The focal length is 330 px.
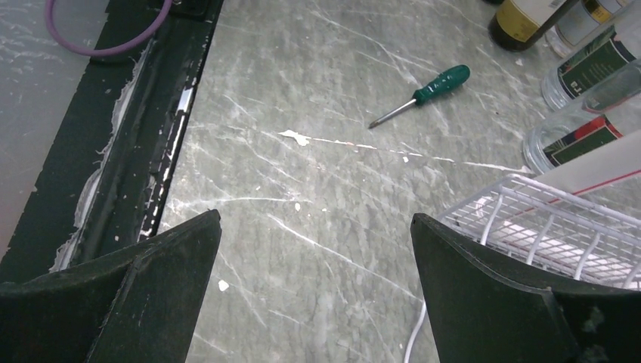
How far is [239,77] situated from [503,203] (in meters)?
0.318

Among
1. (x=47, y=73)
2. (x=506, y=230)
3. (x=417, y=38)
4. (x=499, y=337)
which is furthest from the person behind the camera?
(x=417, y=38)

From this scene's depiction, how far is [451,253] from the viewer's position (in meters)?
0.100

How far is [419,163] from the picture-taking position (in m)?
0.395

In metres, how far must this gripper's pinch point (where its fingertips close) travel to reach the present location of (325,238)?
0.200

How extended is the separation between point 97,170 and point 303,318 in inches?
9.95

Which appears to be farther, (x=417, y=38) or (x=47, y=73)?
(x=417, y=38)

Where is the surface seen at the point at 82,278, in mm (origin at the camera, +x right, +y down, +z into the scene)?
(-56, 23, 75)

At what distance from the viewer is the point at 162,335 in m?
0.100

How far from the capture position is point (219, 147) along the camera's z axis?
36.2 centimetres

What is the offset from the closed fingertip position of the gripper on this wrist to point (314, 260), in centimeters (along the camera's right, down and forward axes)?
(-0.7, 6.3, 18.5)

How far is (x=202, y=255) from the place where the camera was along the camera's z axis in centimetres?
13.0

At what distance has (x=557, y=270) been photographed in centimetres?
36.0

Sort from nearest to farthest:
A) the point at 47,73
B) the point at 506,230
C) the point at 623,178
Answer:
the point at 623,178, the point at 506,230, the point at 47,73

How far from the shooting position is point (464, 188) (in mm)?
393

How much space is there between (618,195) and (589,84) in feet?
0.500

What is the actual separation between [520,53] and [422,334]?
43.2 cm

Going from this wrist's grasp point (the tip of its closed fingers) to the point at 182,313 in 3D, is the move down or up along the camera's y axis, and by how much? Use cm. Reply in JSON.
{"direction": "down", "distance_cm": 2.7}

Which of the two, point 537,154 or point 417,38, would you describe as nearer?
point 537,154

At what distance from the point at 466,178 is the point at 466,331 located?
0.339 metres

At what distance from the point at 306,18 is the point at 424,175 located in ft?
0.874

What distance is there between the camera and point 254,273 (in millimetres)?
321

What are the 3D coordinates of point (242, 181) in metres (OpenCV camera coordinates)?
(-0.090, 0.001, 0.352)

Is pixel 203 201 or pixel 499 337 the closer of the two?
pixel 499 337

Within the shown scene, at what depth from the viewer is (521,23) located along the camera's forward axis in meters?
0.445

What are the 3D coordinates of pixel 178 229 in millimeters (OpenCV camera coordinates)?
(-54, 18, 118)

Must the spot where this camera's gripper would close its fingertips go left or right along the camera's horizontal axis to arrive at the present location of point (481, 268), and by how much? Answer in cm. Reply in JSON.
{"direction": "right", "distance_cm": 4.5}
